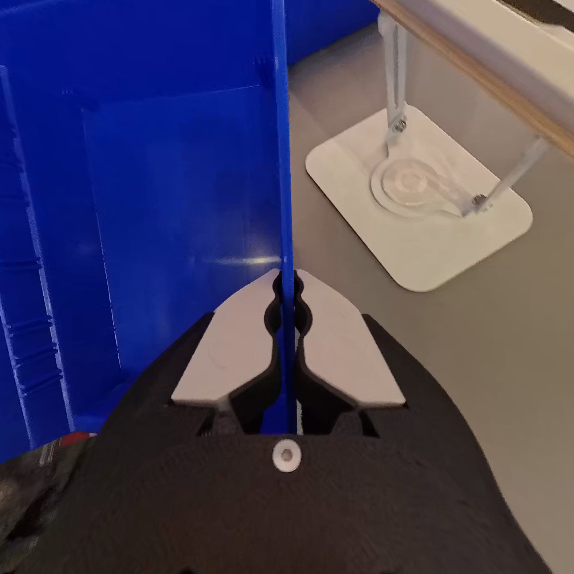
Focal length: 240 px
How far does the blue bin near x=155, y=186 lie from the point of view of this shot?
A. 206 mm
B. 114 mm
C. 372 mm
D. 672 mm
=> A
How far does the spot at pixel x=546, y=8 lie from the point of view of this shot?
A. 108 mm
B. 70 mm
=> A
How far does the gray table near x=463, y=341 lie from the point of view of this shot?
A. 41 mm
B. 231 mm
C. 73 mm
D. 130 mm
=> B
